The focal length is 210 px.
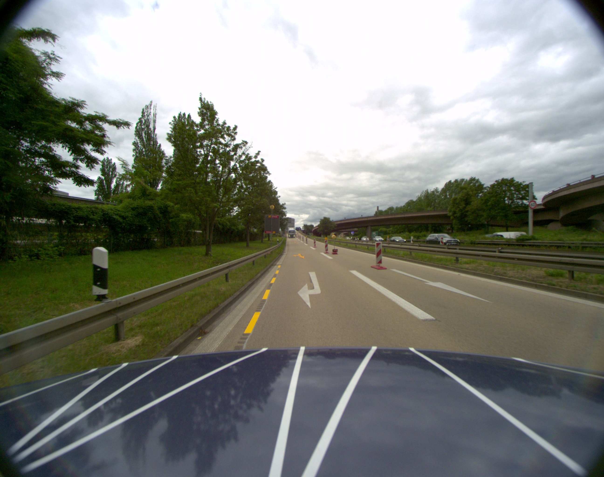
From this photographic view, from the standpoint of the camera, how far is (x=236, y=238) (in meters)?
36.9

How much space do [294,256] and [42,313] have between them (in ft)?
52.1

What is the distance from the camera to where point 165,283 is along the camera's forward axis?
23.9ft

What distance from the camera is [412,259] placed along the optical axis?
12725 mm

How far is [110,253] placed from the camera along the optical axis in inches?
477

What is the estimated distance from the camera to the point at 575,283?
18.0 ft

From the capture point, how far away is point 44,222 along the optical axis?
895 centimetres

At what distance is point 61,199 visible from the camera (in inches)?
358

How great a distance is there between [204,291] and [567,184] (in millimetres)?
55918

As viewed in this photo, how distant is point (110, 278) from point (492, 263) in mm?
12864

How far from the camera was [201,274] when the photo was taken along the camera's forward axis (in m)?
9.31

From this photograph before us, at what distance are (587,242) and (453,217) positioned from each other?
46.8 metres

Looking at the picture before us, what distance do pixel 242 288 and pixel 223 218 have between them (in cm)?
2170

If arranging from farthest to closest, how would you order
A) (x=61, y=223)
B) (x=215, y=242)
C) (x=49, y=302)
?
(x=215, y=242) > (x=61, y=223) > (x=49, y=302)

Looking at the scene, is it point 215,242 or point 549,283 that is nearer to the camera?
point 549,283

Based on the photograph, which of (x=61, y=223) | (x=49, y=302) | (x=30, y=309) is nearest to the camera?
(x=30, y=309)

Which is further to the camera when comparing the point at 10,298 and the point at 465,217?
the point at 465,217

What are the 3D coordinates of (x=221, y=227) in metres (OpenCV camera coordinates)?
(-11.08, -1.83, 28.70)

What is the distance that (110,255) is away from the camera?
12.0m

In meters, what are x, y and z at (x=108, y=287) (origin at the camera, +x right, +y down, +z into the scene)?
(-5.41, 1.31, 5.91)

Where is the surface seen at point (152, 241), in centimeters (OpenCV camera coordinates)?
(-1112, 5, 1561)

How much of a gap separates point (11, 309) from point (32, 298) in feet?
1.86

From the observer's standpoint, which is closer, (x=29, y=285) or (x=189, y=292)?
(x=189, y=292)
